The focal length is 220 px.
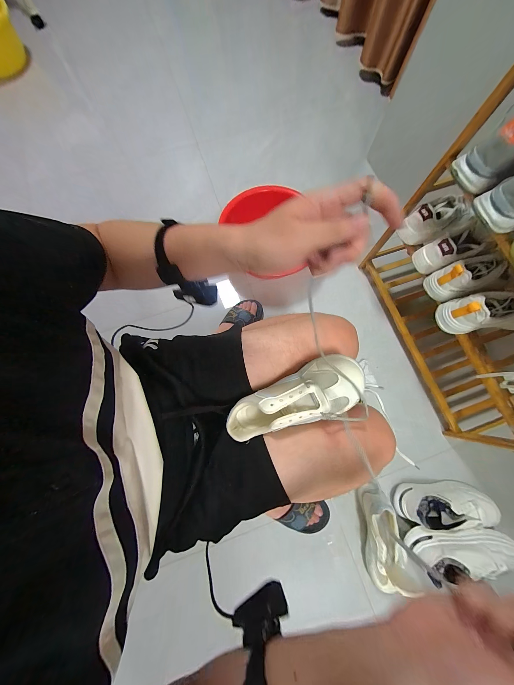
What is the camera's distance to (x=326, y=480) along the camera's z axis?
0.372m

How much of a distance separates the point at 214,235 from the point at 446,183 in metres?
0.704

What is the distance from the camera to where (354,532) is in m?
0.698

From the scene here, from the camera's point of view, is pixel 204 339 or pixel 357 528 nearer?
pixel 204 339

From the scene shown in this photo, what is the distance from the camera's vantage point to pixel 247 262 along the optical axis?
0.241m

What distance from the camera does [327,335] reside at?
0.416 meters

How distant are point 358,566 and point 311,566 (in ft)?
0.429

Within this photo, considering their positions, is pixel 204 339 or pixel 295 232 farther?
pixel 204 339

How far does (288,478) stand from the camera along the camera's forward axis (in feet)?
1.195

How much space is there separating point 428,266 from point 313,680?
0.778 metres

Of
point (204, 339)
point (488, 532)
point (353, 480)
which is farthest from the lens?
point (488, 532)

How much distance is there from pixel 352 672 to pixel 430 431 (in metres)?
0.794

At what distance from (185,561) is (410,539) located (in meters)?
0.687

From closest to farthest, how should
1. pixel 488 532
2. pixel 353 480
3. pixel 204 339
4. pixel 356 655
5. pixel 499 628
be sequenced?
pixel 499 628 < pixel 356 655 < pixel 353 480 < pixel 204 339 < pixel 488 532

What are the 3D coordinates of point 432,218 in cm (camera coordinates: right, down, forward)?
(46.7, -33.1, 59.6)

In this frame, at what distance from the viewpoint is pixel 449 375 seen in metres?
0.764

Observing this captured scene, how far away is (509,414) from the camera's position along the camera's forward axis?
543 millimetres

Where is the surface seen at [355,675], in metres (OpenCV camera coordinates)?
(0.085, 0.287, 0.193)

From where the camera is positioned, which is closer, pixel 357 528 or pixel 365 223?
pixel 365 223

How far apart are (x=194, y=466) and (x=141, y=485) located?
10.3 cm

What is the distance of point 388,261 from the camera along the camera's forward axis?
892 mm

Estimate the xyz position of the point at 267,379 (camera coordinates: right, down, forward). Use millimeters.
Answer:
(20, 68, 415)

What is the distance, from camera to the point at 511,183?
404 mm
